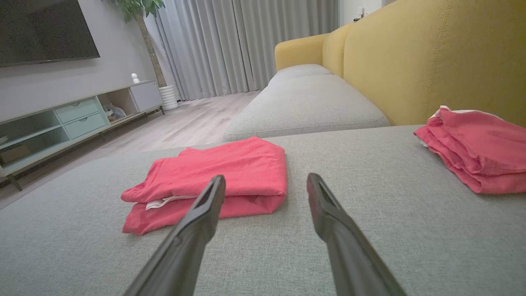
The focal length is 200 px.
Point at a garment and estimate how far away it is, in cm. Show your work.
Position in the image: (247, 159)
Edges: (121, 198), (285, 170)
Size in the image = sqrt((285 - 121)**2 + (198 - 170)**2) = 166 px
Actual size ~ 21.4 cm
Distance from the camera = focal length * actual size / size in the image = 200 * 21.4 / 166 = 25.8 cm
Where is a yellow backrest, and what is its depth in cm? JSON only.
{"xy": [435, 52], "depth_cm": 46.5}
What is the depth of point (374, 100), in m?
0.830
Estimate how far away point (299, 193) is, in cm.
26.1
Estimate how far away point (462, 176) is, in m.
0.236
